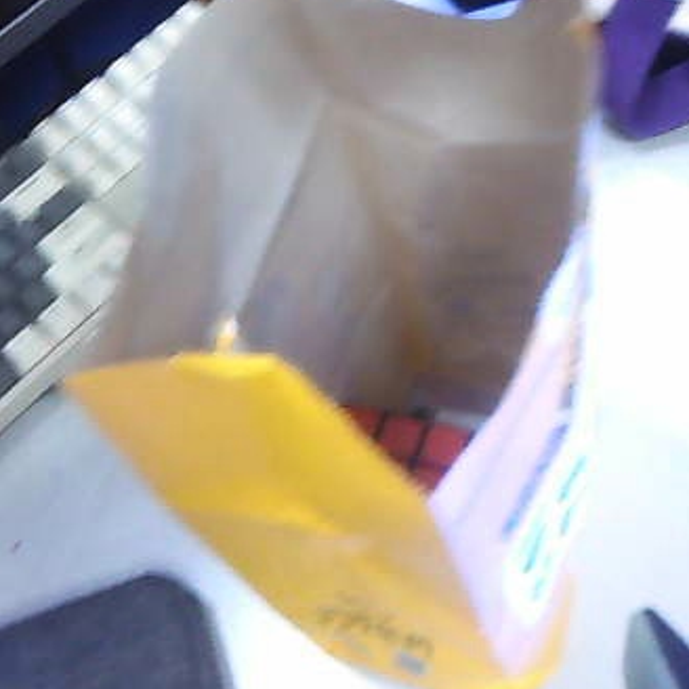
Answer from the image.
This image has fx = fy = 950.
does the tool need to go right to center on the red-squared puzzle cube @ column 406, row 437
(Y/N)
Y

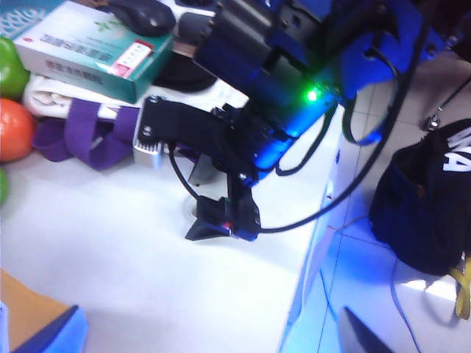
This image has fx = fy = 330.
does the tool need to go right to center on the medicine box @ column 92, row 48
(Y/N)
N

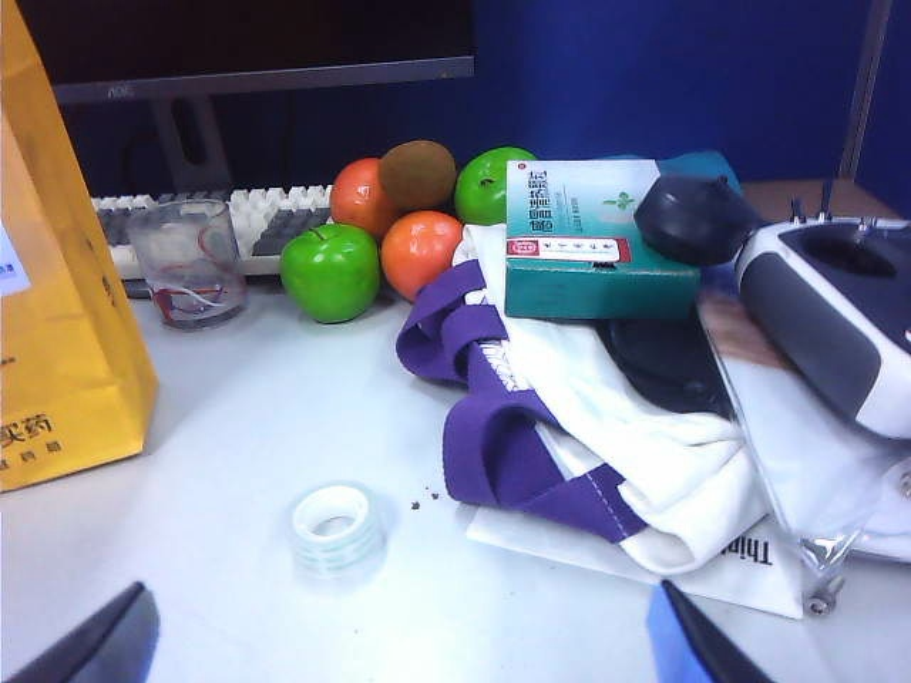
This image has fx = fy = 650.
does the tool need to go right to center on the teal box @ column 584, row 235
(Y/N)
Y

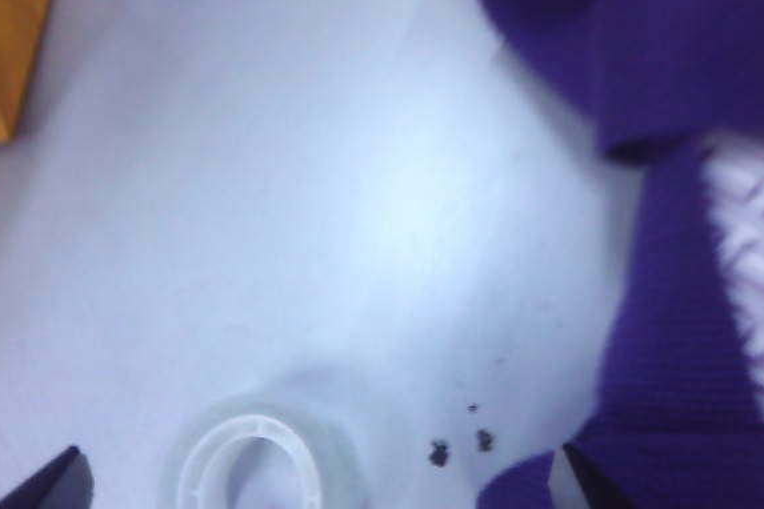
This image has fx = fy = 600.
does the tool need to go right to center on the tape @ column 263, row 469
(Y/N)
N

